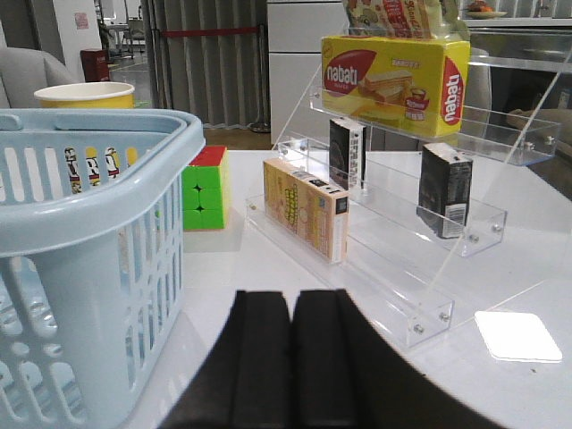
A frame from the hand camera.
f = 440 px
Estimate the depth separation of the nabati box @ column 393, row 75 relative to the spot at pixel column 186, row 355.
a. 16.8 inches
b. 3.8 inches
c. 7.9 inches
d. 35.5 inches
b.
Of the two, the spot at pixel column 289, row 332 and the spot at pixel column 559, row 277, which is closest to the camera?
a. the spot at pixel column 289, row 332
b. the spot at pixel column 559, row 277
a.
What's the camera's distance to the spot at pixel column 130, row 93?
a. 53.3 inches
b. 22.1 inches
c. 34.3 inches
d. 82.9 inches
b.
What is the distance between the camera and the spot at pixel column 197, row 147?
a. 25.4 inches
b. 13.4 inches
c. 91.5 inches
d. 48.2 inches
b.
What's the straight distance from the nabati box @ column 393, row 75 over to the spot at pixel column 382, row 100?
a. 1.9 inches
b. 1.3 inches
b.
